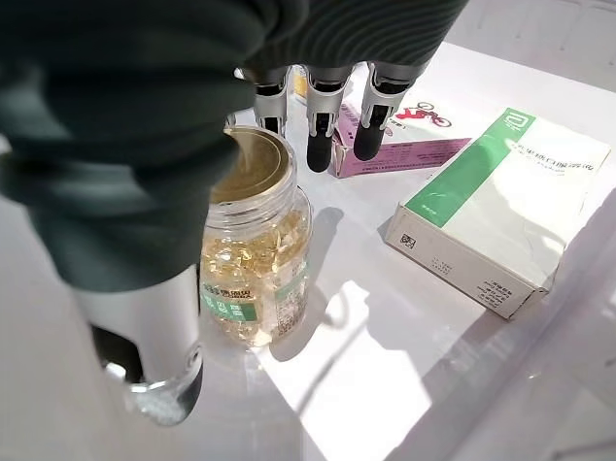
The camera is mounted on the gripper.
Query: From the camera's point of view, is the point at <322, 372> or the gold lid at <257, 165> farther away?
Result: The point at <322, 372> is deeper.
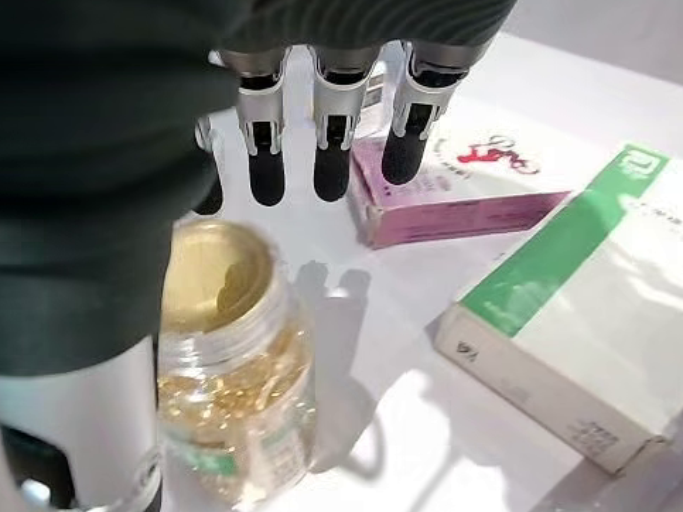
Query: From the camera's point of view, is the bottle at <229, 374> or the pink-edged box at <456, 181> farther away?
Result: The pink-edged box is deeper.
